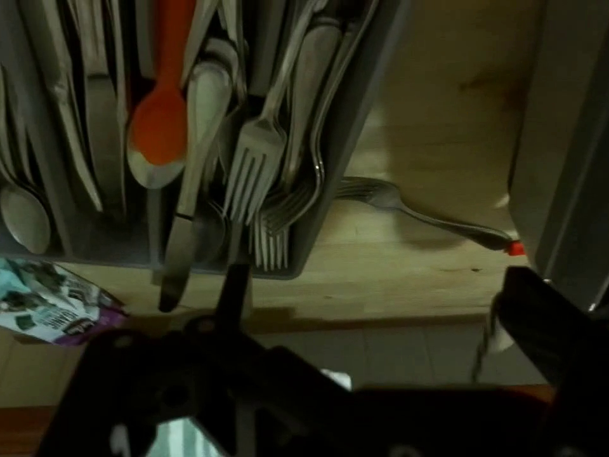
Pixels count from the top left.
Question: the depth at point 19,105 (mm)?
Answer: That's 276 millimetres.

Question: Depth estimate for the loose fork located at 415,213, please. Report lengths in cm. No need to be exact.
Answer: I'd say 41 centimetres.

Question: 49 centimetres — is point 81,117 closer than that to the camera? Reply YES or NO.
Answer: YES

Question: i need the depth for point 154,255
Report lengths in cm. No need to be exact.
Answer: Point 154,255 sits about 37 centimetres away.

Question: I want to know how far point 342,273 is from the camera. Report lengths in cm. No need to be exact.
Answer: Approximately 49 centimetres.

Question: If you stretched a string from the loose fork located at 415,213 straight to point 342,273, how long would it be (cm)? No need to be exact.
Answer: I get 11 centimetres.

